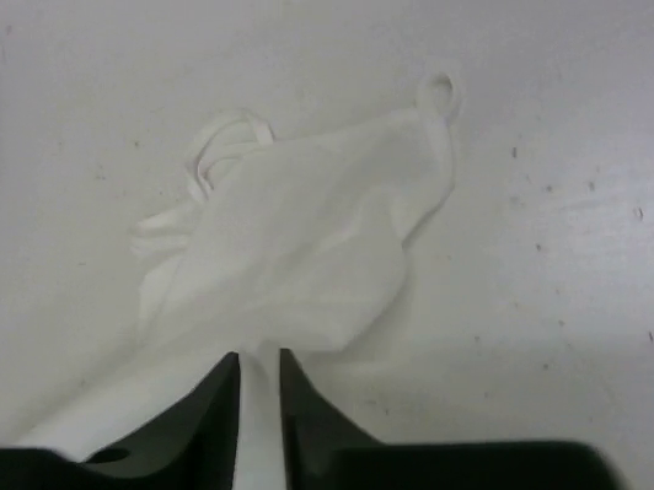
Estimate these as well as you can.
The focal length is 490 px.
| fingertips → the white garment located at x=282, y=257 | 0.113 meters |
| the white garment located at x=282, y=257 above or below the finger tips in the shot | above |
